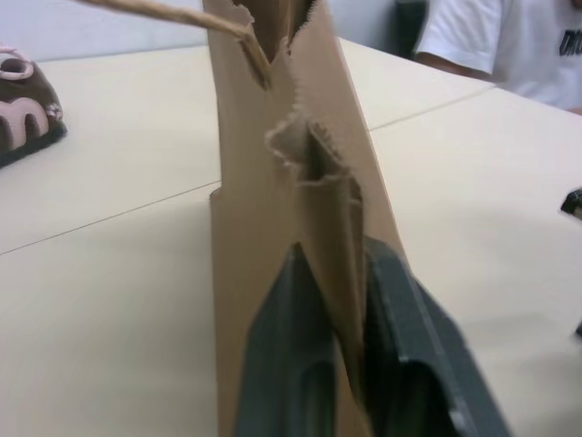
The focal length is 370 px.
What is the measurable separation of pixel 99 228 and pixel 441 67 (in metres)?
0.775

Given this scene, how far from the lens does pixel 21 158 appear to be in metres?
0.323

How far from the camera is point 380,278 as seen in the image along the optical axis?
6.7cm

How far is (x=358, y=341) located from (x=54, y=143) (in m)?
0.380

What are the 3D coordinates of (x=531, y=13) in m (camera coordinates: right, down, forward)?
(0.499, -0.425, 0.748)

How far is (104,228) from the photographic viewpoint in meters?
0.253

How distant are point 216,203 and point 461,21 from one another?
0.750 metres

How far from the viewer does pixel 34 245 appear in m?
0.236

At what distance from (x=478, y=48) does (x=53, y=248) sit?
2.782 feet

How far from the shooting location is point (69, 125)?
1.233ft

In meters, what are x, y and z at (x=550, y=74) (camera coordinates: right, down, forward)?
(0.590, -0.328, 0.821)

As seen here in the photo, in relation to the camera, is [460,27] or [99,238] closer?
[99,238]

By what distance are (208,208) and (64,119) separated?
0.742ft

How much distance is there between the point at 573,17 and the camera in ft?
2.522

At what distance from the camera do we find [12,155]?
0.325m

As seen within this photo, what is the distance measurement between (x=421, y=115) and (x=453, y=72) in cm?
40.1

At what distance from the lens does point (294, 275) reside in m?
0.067

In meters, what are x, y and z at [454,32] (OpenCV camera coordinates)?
(0.341, -0.391, 0.760)

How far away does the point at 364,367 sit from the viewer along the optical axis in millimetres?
66
